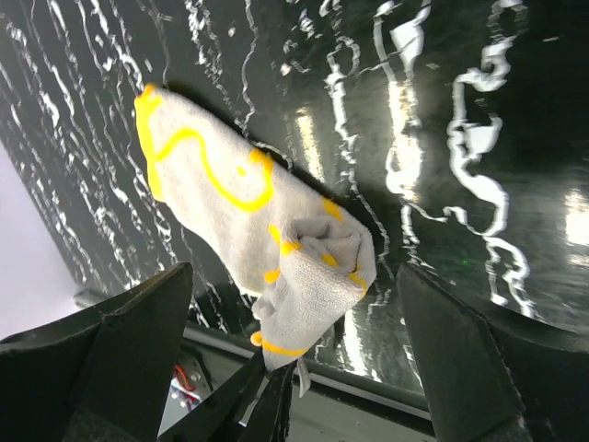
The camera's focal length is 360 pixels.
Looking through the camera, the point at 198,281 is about 16.1 in away.
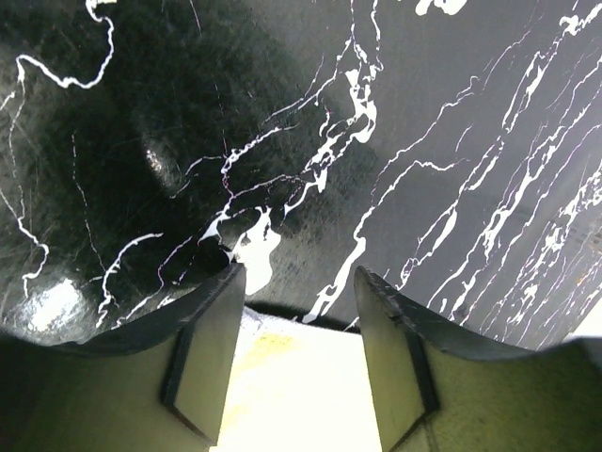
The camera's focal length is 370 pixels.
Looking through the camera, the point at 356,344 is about 8.5 in away.
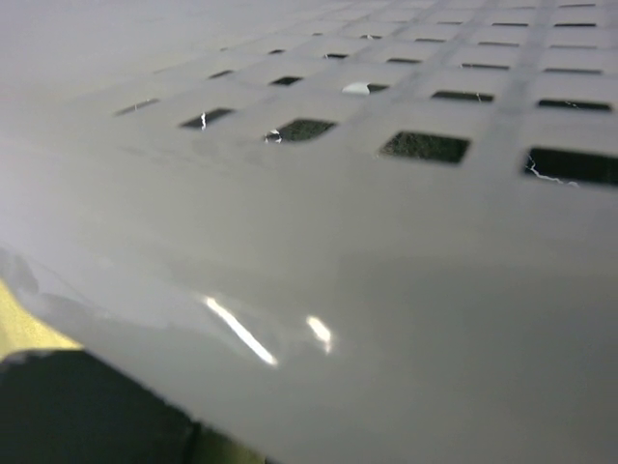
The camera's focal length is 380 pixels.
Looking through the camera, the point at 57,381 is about 1.4 in away.
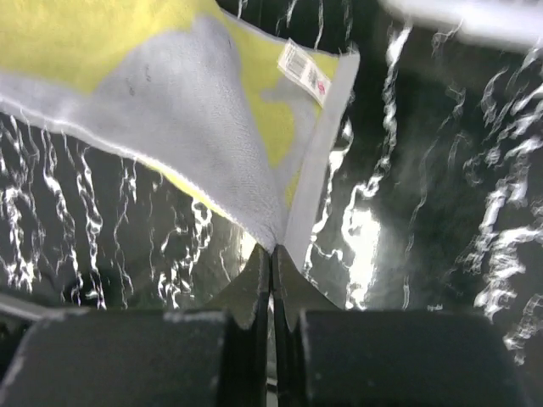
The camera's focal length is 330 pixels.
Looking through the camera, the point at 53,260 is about 18.4 in away.
